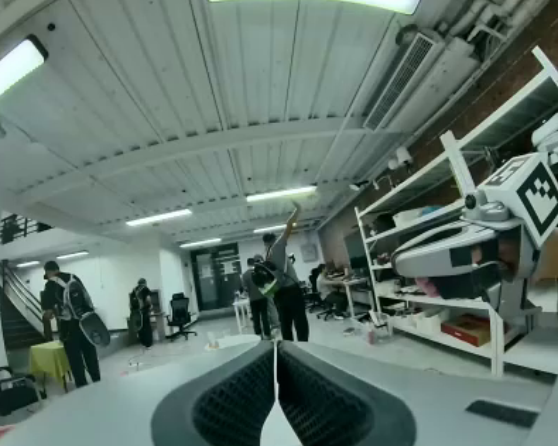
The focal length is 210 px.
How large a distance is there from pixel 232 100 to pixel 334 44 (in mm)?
1140

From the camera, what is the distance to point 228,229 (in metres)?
6.151

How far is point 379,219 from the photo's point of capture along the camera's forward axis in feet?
10.633

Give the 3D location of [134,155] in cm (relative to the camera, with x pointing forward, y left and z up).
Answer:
(233.5, 178.2, 86.1)

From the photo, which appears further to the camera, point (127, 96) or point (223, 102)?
point (223, 102)

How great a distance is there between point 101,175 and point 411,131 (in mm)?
4184

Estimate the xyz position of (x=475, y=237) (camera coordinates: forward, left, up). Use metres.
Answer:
(0.165, -0.189, -0.011)

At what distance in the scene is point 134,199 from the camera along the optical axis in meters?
3.583

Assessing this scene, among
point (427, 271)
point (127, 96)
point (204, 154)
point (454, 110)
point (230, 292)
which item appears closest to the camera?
point (427, 271)

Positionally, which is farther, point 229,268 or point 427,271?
point 229,268

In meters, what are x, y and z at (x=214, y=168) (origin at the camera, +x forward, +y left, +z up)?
(3.321, 1.033, 0.879)

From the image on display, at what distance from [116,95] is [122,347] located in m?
5.155

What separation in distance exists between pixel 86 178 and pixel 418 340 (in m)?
4.845

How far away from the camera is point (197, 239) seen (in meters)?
6.005

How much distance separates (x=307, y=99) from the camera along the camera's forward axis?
2.298 metres

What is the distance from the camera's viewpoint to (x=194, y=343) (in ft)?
13.588

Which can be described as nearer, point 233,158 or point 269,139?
point 269,139

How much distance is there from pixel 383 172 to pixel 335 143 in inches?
57.10

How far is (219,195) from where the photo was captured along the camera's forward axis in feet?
14.352

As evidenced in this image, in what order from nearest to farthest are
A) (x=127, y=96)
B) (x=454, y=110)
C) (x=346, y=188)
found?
(x=127, y=96) < (x=454, y=110) < (x=346, y=188)

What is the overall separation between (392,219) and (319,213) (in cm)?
321.1

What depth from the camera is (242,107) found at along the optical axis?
7.330 ft

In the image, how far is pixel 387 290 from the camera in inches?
117.35
